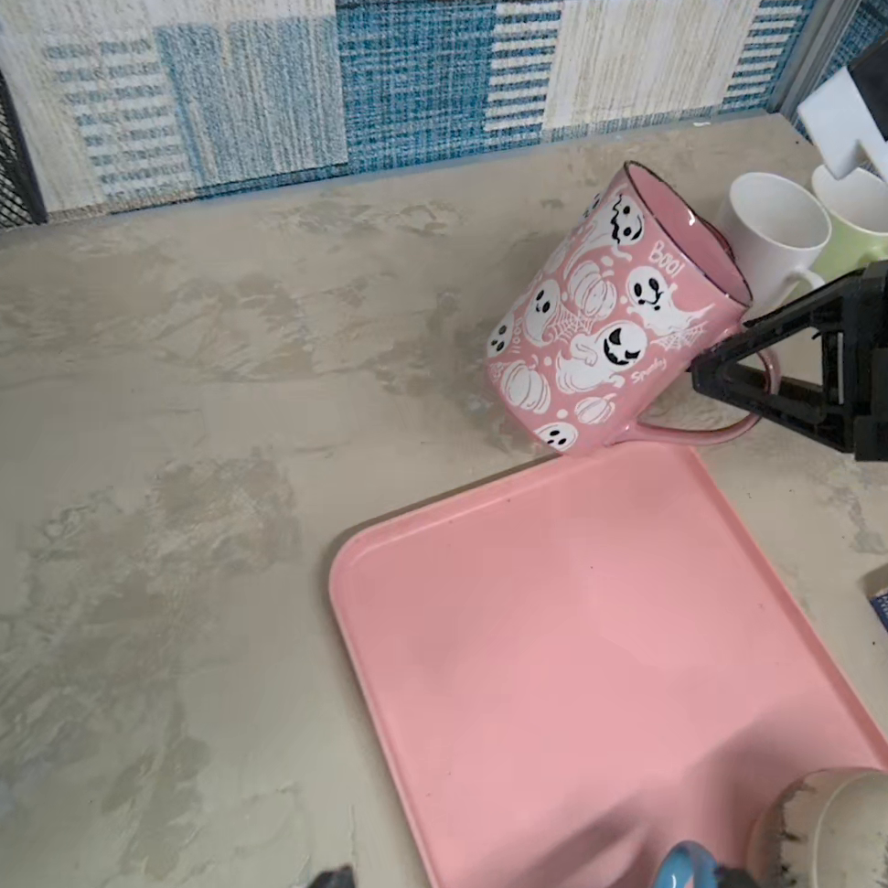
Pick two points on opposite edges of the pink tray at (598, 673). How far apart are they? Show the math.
Actual size ≈ 27.1 cm
Opposite edges: (406, 812), (773, 570)
Size in pixels = √((773 − 406)² + (812 − 570)²) = 440 px
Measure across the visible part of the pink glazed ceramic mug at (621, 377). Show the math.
Actual size ≈ 13.3 cm
Opposite edges: (560, 452), (727, 247)
Size in pixels = √((727 − 560)² + (452 − 247)²) = 264 px
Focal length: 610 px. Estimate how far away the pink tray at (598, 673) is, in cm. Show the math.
Distance = focal length × actual size / size in pixels = 610 × 27.1 / 440 = 37.6 cm
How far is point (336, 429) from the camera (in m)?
0.414
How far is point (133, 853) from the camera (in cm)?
28.5
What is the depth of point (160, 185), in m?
0.496
